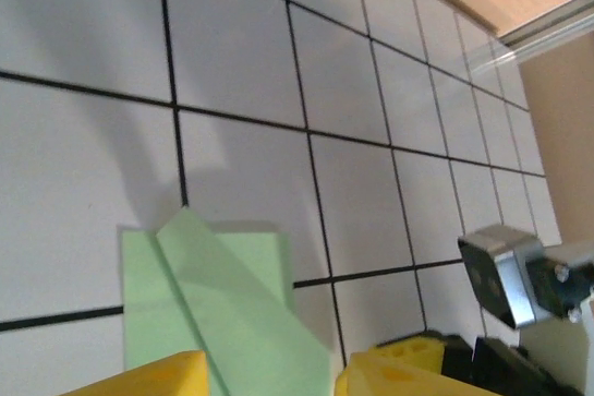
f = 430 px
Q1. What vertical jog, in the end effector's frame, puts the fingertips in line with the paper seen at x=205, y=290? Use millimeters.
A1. Down by 56 mm

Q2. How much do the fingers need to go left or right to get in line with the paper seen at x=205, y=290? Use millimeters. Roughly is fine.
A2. Left by 34 mm

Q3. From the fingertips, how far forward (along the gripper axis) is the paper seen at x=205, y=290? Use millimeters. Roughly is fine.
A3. 106 mm

